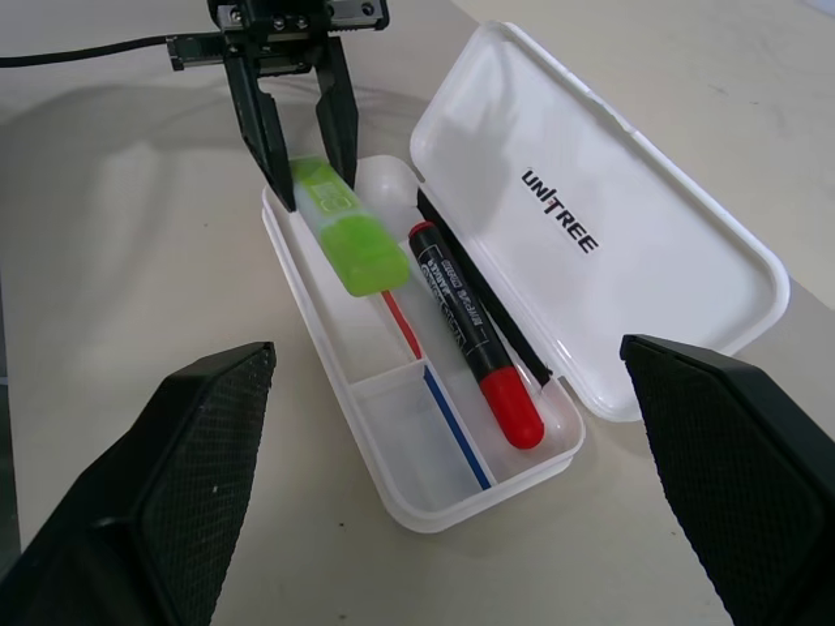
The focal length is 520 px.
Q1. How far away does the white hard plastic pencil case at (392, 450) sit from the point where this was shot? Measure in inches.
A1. 8.5 inches, roughly.

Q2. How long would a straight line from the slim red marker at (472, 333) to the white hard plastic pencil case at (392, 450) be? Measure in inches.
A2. Around 2.5 inches.

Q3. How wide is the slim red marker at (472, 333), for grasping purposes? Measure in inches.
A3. roughly 0.7 inches

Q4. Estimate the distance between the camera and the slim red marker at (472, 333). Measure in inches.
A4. The depth is 9.1 inches.

